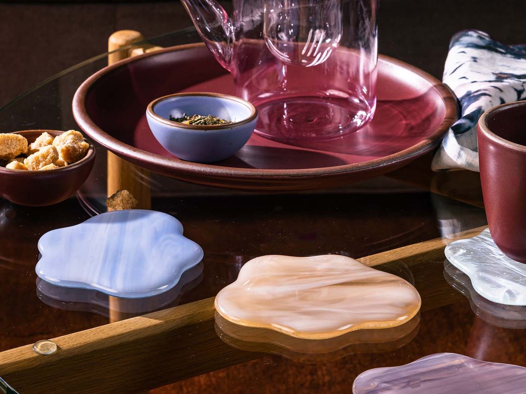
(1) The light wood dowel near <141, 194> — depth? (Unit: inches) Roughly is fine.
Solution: About 31 inches.
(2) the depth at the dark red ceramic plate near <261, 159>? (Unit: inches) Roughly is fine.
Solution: About 32 inches.
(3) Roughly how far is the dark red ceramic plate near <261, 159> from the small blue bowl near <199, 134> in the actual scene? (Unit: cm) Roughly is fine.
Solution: About 6 centimetres.
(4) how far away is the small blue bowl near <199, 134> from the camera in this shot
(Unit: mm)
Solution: About 767 millimetres.
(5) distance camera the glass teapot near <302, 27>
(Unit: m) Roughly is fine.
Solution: About 0.86 metres.
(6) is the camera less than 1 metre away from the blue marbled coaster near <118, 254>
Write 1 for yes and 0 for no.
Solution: 1
